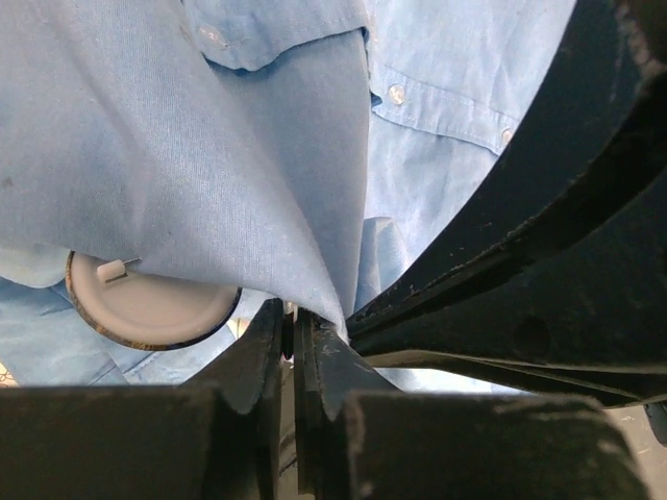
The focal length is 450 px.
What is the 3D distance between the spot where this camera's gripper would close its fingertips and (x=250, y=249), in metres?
0.044

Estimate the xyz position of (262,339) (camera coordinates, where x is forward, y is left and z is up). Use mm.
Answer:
(103, 17, -21)

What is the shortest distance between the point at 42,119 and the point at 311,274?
0.291 feet

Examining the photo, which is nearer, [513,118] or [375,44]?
[375,44]

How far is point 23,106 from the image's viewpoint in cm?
12.5

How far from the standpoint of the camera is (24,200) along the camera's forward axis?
0.379 feet

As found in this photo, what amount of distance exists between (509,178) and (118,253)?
0.091m

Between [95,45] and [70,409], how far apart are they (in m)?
0.109

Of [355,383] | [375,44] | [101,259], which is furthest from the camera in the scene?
[375,44]

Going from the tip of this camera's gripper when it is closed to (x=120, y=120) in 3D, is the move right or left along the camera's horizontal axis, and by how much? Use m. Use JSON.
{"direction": "left", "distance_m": 0.040}

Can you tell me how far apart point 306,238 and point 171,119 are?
4.8cm

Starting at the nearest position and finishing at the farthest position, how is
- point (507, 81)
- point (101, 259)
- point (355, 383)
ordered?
point (355, 383) < point (101, 259) < point (507, 81)

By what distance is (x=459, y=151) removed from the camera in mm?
294

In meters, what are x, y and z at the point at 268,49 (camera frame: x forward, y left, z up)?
(0.177, 0.026, 0.080)

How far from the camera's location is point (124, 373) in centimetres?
20.8

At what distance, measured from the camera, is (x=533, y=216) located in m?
0.076

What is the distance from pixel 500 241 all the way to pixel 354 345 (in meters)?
0.058

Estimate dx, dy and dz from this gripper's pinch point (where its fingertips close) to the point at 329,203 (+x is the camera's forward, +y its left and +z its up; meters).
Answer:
(0.022, -0.012, 0.038)

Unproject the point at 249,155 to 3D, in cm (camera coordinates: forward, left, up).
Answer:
(12.3, 2.3, 2.6)

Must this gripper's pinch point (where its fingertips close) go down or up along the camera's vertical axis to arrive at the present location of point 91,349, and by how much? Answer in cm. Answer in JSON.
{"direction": "down", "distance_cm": 2.9}

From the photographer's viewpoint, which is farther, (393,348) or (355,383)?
(393,348)

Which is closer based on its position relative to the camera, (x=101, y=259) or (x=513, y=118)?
(x=101, y=259)

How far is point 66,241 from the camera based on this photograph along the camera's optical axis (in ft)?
0.364

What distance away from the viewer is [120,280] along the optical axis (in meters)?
0.110

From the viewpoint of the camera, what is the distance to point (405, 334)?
0.110 meters

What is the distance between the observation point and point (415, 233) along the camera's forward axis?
0.945ft

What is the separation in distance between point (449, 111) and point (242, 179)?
213mm
